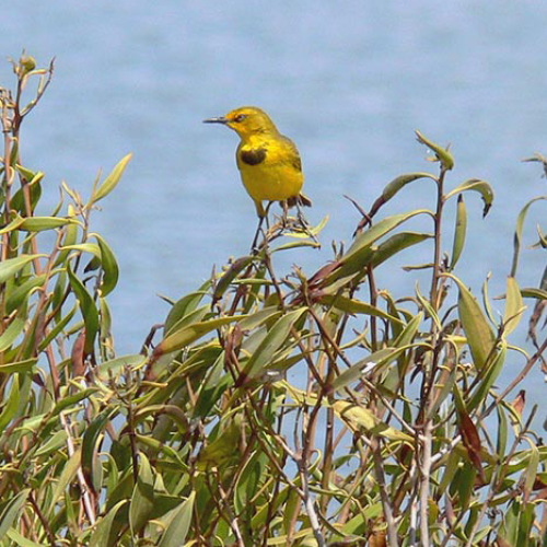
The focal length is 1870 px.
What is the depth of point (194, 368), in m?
1.148
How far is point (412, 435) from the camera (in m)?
1.113
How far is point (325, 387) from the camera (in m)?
1.090
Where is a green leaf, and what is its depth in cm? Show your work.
Position in the image: (367, 244)
Edges: (326, 281), (426, 209)
Size in pixels = sqrt((426 - 326)^2 + (281 - 209)^2) = 123 px
Actual size ≈ 7.3 cm
Depth = focal length * actual size / size in pixels = 1870 * 7.3 / 123 = 111.0 cm
